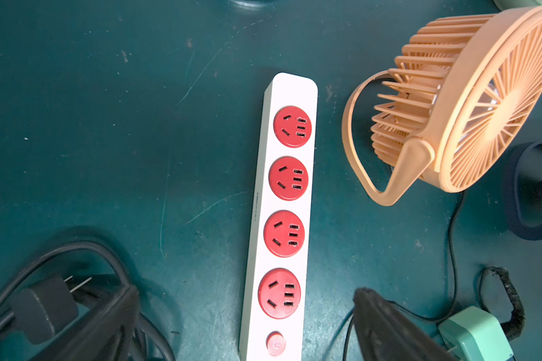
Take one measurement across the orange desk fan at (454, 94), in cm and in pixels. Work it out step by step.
Real size ≈ 12.5 cm
Opposite edges: (407, 44), (505, 149)
Size in the image = √((505 − 407)² + (149 − 44)²) = 144 px
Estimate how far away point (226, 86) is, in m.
0.229
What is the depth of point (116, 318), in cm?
8.4
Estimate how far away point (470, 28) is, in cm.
15.5
